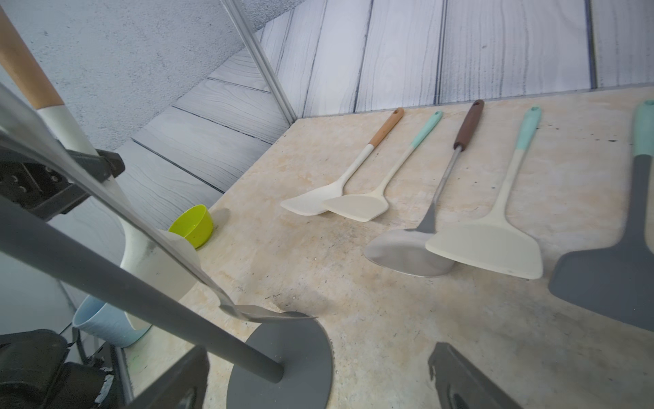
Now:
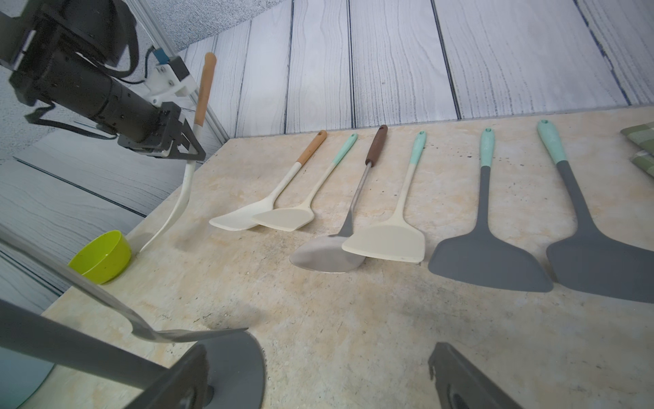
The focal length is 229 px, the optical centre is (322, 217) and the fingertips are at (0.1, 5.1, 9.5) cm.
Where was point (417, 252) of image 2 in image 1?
[532, 266]
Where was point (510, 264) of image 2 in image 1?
out of view
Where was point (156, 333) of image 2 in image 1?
[237, 310]
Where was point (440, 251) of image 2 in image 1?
[564, 268]
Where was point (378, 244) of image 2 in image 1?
[474, 248]
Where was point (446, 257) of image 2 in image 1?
[573, 276]
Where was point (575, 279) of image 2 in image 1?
out of view
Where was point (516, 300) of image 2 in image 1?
out of view
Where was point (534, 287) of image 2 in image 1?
out of view
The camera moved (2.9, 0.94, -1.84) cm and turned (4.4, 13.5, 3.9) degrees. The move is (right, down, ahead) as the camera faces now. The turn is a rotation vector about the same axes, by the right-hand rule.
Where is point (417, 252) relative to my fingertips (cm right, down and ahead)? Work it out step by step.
Match in image 1: (532, 266)
Lens distortion: small
With the camera's turn undone = (532, 266) rotated by (-4.4, -13.5, -3.9) degrees = (454, 265)
Shift in x = 454 - 417 = 37 px
Pixels from centre = 454 - 322 = 132 px
Depth = (focal length * move right - pixels from centre * move ahead) / shift = (229 * 2.9 - 132 * (-1.84)) / 37 = (664.1 - (-242.88)) / 37 = 906.98 / 37 = 24.5 cm
Right of the camera ≈ 10.1 cm
Down from the camera ≈ 3.5 cm
From the fingertips = (right, down, depth) - fingertips = (10.1, 3.5, 24.5) - (0.1, 5.1, 9.5) = (10.0, -1.6, 15.0) cm
Between the fingers? no
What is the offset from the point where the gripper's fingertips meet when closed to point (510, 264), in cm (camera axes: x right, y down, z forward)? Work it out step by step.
Match in image 1: out of view, so can't triangulate
Estimated depth ≈ 22.2 cm
Right of the camera ≈ 18.2 cm
Down from the camera ≈ 4.3 cm
From the fingertips = (right, down, depth) - fingertips = (18.2, 4.3, 22.2) - (0.1, 5.1, 9.5) = (18.1, -0.8, 12.7) cm
Between the fingers? no
